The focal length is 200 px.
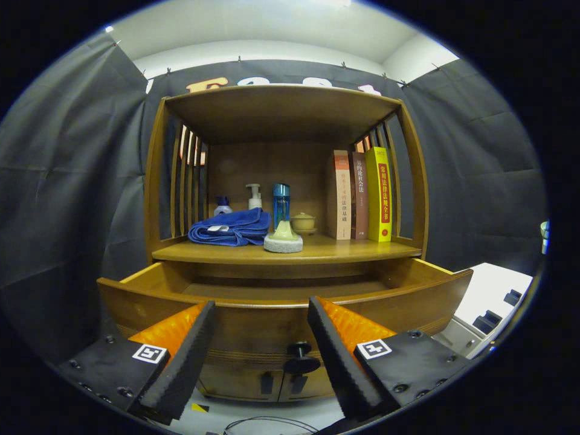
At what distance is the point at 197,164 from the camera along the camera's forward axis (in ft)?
1.85

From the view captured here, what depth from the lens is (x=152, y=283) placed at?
267 millimetres

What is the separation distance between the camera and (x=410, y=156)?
375 mm

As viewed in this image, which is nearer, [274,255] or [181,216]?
[274,255]

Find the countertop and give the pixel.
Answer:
(349, 249)

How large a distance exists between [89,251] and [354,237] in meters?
1.07

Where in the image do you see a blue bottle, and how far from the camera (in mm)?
(281,204), 643 mm

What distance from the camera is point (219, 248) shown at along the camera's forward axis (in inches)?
15.42

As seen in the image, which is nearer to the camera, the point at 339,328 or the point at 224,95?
the point at 339,328

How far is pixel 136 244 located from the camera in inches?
31.77

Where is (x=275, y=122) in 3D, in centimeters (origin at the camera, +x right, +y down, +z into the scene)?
(-3.4, -33.1, 54.1)

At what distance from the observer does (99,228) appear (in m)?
0.61

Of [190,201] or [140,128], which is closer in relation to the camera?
[190,201]

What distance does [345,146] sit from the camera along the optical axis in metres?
0.72

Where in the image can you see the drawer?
(283, 314)

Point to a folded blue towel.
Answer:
[230,228]

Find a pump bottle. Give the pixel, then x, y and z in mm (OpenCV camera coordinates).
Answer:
(254, 196), at (-120, -82, 659)

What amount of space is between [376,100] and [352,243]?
0.43m

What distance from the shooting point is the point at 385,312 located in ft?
0.58

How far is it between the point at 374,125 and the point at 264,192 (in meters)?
0.47

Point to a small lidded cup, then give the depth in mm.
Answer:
(303, 222), 620 mm

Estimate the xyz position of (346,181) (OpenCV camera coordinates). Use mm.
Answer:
(162, -116, 537)

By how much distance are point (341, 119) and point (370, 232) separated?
38.8cm
